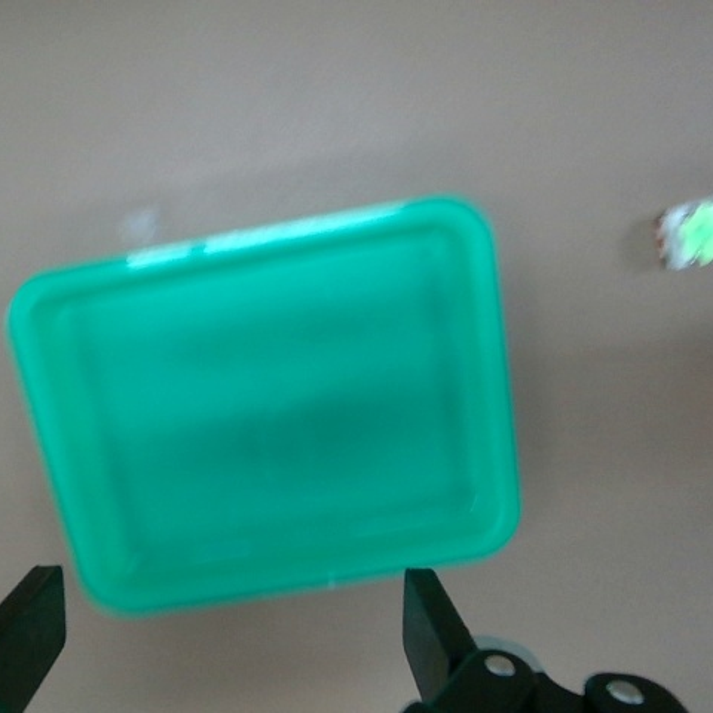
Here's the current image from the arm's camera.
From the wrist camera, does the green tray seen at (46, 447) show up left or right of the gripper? left
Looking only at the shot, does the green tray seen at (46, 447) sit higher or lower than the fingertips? higher
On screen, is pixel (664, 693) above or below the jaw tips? below
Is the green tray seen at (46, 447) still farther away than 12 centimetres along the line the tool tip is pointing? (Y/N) Y
